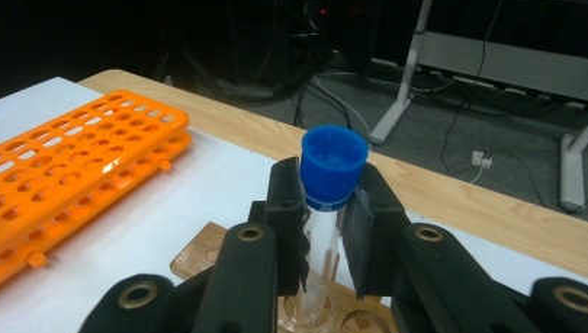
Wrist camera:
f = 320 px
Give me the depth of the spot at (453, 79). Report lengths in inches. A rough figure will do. 74
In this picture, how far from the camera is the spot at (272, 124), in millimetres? 461
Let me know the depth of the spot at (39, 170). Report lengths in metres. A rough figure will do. 0.28
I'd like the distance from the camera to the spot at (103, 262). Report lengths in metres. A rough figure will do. 0.26
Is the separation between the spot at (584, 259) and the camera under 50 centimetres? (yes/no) Yes.
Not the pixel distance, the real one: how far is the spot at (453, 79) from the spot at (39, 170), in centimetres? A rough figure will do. 206
